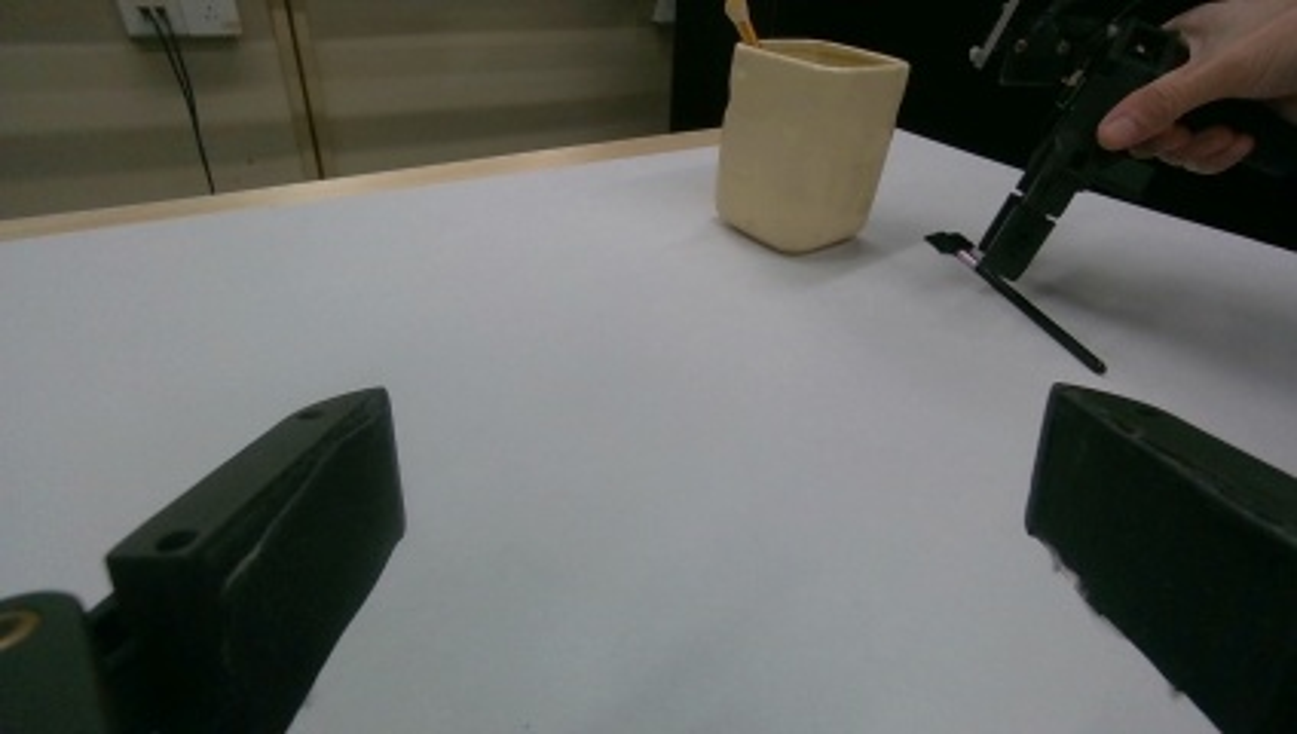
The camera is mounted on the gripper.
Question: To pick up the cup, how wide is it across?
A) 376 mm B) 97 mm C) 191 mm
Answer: B) 97 mm

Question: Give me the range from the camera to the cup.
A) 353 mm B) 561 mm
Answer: A) 353 mm

